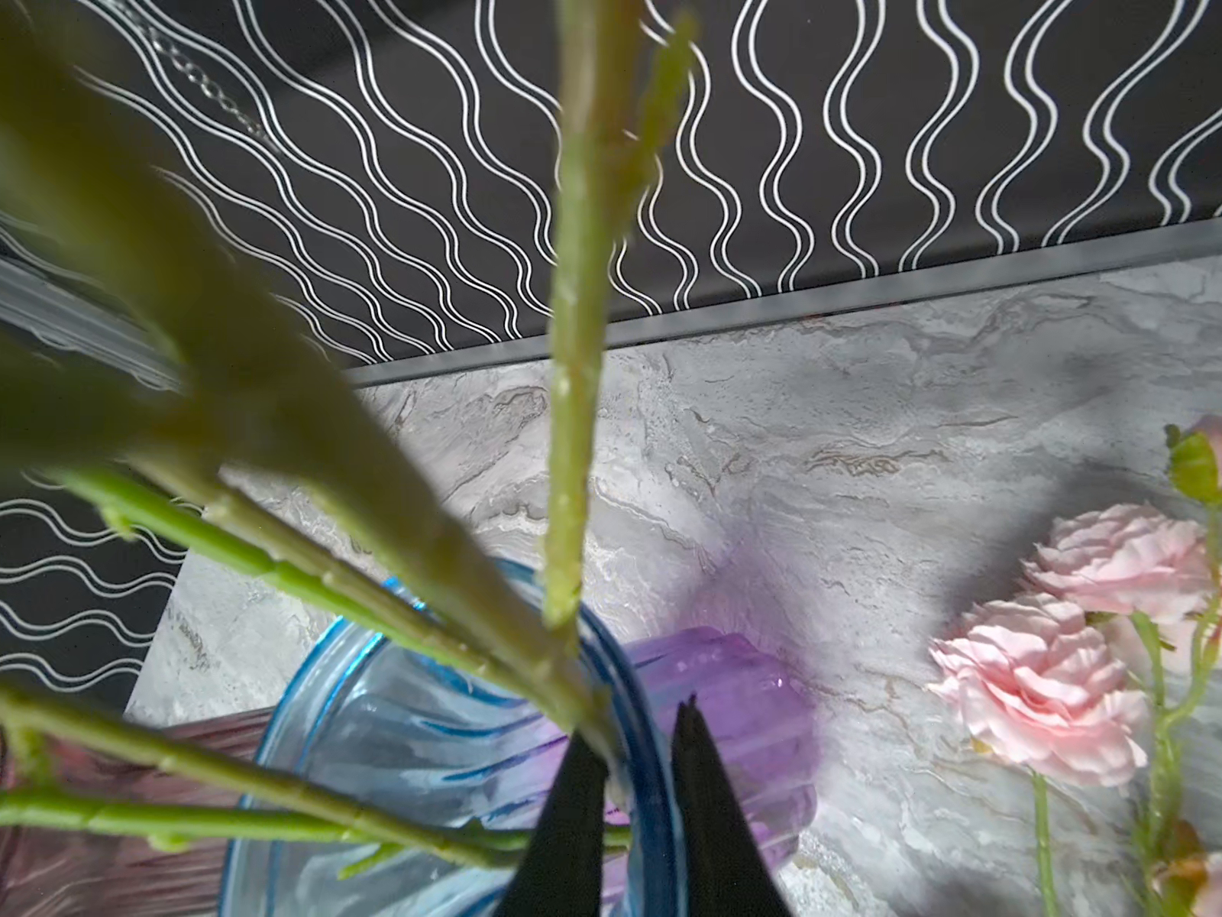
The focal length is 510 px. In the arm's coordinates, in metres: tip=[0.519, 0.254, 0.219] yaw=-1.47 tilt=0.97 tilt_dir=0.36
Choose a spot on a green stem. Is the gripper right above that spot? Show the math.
Green stem: at (577, 682)
Going straight down, the gripper lands at: (648, 742)
Error right in the image ≈ -0.009 m
Error up in the image ≈ 0.009 m
Image right, in the arm's axes = (cos(yaw), sin(yaw)) = (cos(-1.47), sin(-1.47)) = (0.101, -0.995)
Image up, in the arm's axes = (-sin(yaw), cos(yaw)) = (0.995, 0.101)
Move = error right · image right + error up · image up = -0.009 · (0.101, -0.995) + 0.009 · (0.995, 0.101) = (0.008, 0.010) m
Target = tip + move = (0.519, 0.254) + (0.008, 0.010) = (0.527, 0.264) m
Length of the move = √(0.008² + 0.010²) = 0.013 m
Lined up (within 0.02 m)? 0.013 < 0.02, so yes
